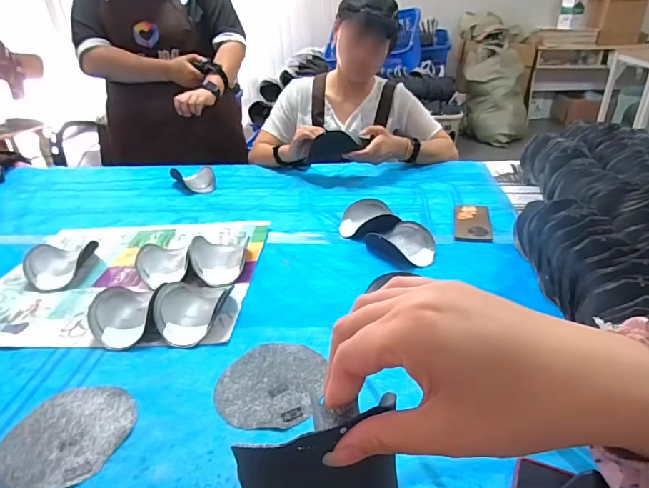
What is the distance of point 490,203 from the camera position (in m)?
1.015

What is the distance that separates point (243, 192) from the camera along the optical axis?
116.9 cm

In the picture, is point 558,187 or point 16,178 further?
point 16,178

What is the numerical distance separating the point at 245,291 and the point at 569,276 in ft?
1.680

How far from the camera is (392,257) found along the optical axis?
81.9 centimetres

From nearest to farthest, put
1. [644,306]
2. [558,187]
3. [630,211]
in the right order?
[644,306]
[630,211]
[558,187]

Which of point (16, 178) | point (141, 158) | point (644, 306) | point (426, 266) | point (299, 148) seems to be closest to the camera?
point (644, 306)

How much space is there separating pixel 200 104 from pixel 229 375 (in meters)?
0.991

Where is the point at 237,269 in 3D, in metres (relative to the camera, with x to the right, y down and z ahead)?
(-0.152, 0.048, 0.792)

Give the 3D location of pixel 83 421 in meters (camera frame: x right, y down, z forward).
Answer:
(-0.291, 0.218, 0.539)

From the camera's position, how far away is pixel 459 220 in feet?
3.092

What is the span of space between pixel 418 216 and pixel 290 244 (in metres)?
0.303

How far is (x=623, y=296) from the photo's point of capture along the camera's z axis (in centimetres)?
51.1

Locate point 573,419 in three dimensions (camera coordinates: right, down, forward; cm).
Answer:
(9.0, 6.3, 14.8)

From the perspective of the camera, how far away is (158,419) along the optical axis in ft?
1.752

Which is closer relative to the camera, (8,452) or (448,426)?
(448,426)

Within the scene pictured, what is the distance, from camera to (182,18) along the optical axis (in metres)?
1.424

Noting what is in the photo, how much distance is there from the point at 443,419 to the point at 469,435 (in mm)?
11

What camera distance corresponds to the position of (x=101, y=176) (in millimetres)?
1342

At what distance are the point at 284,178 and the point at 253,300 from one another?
22.05 inches

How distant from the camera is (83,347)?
0.669m

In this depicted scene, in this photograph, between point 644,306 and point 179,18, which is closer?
point 644,306

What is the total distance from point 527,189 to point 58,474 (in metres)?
1.056
